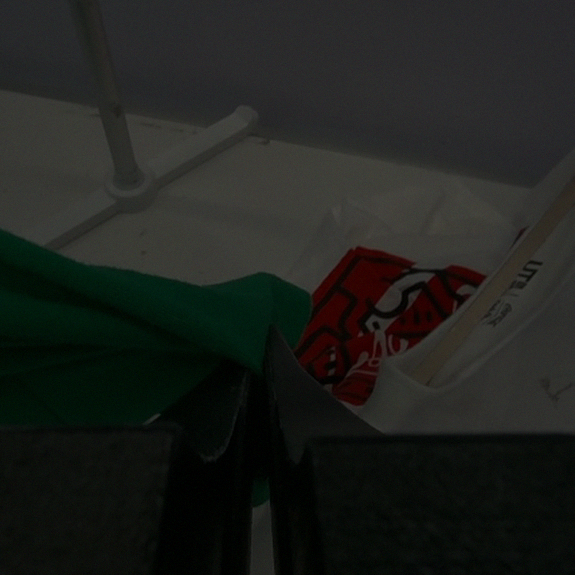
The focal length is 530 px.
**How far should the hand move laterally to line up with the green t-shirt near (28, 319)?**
2 in left

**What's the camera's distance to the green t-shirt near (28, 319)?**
5 in

